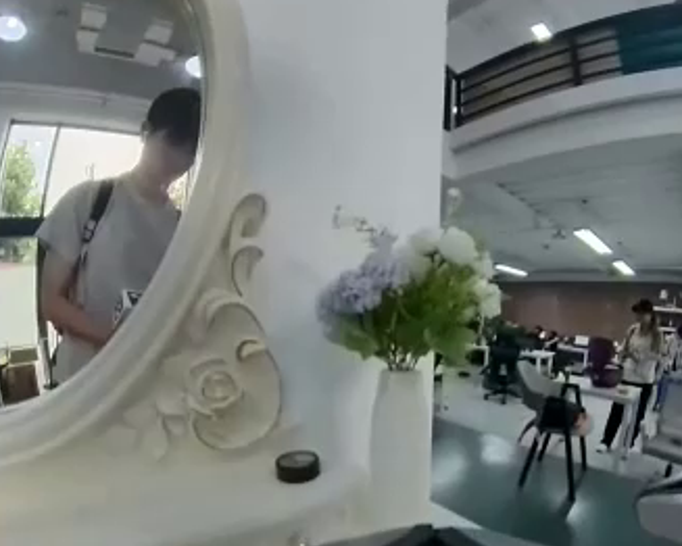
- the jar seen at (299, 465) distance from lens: 305mm.
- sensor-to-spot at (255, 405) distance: 374mm.
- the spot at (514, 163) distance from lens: 2513mm.
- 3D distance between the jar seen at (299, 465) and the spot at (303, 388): 145mm.
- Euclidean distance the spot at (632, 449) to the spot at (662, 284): 3253mm.
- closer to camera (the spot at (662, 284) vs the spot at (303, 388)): The spot at (303, 388).
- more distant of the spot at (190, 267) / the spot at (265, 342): The spot at (265, 342).
